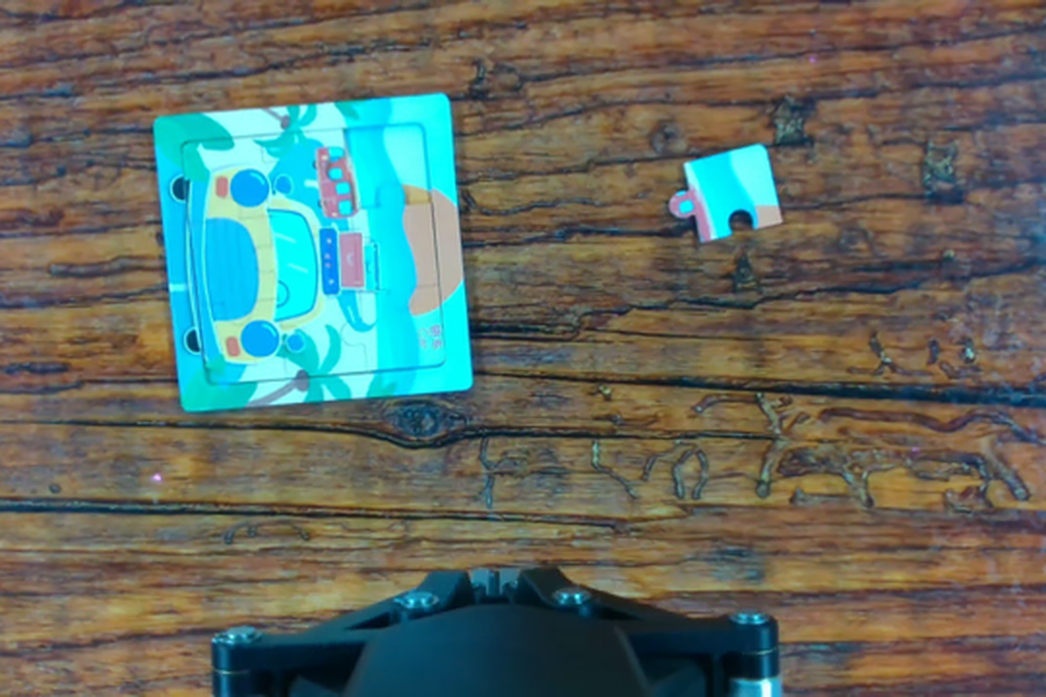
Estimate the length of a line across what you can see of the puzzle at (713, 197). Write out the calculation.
Physical span ≈ 5.1 cm
Edge pixels: (671, 207), (773, 183)
Span in pixels = √((773 - 671)² + (207 - 183)²) = 105 px
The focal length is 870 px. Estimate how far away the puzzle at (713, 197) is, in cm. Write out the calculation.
Depth = focal length × physical span / span in pixels = 870 × 5.1 / 105 = 42.3 cm
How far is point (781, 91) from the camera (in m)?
0.435
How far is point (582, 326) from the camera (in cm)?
44.3
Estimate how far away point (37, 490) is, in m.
0.455
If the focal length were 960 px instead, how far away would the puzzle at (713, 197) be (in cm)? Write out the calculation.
Depth = focal length × physical span / span in pixels = 960 × 5.1 / 105 = 46.6 cm
